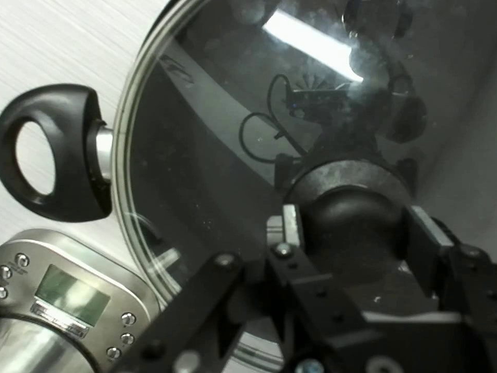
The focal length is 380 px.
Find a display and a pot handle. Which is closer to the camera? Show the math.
Display: at (64, 291), depth ≈ 34.9 cm
Pot handle: at (59, 105), depth ≈ 20.6 cm
Compare the depths: 20.6 < 34.9
Answer: pot handle
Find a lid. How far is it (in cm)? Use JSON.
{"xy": [439, 89], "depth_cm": 18.5}
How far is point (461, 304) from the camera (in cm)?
10.1
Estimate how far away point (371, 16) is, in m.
0.174
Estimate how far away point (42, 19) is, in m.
0.291
